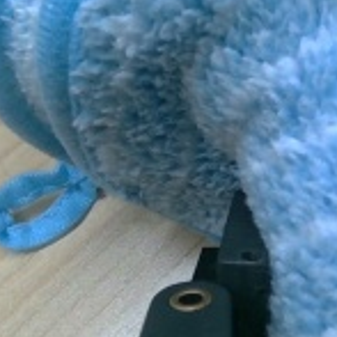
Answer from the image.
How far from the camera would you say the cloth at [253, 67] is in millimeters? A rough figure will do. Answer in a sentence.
Along the camera's viewing axis, the cloth at [253, 67] is 70 millimeters out.
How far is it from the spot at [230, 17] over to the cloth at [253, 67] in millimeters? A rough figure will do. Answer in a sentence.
The direct distance between the spot at [230, 17] and the cloth at [253, 67] works out to 8 millimeters.
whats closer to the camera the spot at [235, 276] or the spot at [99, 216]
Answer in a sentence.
Measured from the camera, the closer of the spot at [235, 276] and the spot at [99, 216] is the spot at [235, 276].
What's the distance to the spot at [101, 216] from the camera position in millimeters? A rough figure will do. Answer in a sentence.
Relative to the camera, the spot at [101, 216] sits at a depth of 154 millimeters.
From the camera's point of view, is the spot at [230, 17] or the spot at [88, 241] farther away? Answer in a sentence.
Of the spot at [88, 241] and the spot at [230, 17], the camera is farther from the spot at [88, 241].
